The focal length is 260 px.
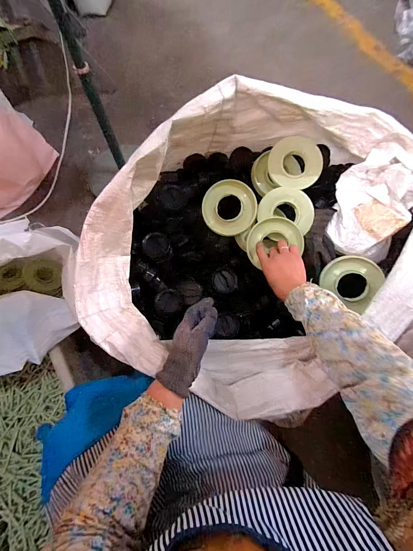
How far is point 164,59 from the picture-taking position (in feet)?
4.80

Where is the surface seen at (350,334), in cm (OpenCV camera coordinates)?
(21.4, 8.8, 38.9)

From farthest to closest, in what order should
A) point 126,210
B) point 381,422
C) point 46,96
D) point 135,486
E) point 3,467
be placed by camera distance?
point 46,96
point 3,467
point 126,210
point 135,486
point 381,422

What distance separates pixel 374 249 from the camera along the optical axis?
59.2cm

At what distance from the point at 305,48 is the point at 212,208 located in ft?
5.98

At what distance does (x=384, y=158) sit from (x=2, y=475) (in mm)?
1275

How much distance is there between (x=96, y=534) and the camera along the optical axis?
0.933 feet

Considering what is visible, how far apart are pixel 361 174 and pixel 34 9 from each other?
148.7 centimetres

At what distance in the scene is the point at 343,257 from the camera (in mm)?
593

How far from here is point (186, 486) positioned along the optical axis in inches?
15.85

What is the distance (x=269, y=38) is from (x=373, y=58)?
0.70m

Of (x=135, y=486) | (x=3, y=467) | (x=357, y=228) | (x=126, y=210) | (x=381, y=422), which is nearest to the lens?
(x=381, y=422)

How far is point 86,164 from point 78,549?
1172mm

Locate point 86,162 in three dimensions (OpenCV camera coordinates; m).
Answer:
(-0.502, -0.471, 1.096)

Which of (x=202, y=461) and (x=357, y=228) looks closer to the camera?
(x=202, y=461)

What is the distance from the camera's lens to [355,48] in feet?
5.74

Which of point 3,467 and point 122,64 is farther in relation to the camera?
point 122,64

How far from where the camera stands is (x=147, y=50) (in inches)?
56.65

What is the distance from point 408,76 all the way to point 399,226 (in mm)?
1610

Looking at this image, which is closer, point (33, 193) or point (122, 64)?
point (33, 193)

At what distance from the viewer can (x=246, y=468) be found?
0.43 meters

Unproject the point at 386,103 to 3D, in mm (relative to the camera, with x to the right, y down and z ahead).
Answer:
(941, -897, 1371)

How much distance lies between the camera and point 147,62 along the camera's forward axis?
1.44 metres
